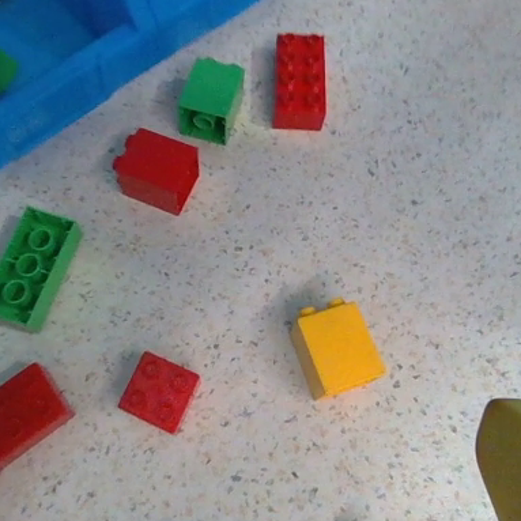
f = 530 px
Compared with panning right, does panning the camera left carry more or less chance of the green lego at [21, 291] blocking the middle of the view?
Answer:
More
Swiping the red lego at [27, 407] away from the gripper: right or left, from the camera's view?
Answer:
Left
